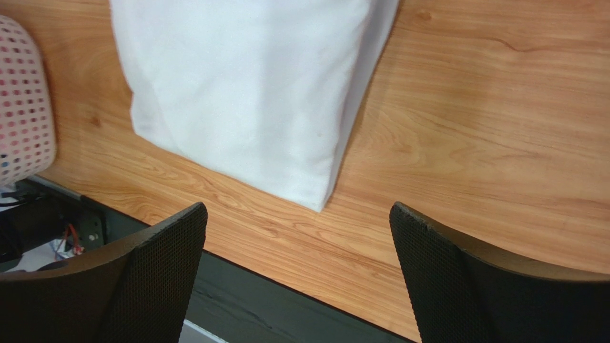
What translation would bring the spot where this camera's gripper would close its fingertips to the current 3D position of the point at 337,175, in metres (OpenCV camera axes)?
(0.031, -0.013, 0.109)

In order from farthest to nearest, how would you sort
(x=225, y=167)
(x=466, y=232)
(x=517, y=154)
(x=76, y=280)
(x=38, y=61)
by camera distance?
(x=38, y=61) > (x=225, y=167) > (x=466, y=232) > (x=517, y=154) > (x=76, y=280)

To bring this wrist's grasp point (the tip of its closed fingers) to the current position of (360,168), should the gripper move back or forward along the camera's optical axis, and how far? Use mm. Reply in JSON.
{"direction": "forward", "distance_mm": 99}

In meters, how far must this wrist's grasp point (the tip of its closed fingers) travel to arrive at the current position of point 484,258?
0.086

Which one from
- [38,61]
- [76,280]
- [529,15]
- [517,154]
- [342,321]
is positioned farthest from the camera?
[38,61]

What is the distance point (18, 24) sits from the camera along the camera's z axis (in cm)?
36.1

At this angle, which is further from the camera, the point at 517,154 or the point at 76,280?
the point at 517,154

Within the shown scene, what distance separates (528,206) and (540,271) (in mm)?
174

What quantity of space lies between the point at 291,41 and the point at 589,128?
193mm

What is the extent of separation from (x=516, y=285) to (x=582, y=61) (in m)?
0.183

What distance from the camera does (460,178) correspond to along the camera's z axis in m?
0.220

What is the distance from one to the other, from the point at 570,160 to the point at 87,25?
1.466 ft

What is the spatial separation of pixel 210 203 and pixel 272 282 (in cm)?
10.8

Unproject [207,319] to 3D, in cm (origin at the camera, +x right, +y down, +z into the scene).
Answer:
(-11.7, 18.7, 38.4)

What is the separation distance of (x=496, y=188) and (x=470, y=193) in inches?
0.64

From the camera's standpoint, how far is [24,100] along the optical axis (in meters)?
0.353

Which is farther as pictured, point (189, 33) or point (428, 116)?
point (189, 33)

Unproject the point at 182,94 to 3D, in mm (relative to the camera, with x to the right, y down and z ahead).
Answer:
(-101, -64, 259)

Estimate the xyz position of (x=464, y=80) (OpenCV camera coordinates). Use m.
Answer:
(0.108, -0.059, 0.201)

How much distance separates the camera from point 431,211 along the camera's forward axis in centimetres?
23.5

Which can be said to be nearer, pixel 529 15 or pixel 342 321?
pixel 529 15

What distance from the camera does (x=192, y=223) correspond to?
0.132 metres

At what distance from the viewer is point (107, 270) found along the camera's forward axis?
7.5 cm

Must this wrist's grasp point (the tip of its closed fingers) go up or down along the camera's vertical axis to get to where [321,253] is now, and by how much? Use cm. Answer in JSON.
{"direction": "down", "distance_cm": 6.1}

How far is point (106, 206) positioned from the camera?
1.348 ft

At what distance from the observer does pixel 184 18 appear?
9.31 inches

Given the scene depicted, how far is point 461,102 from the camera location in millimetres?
205
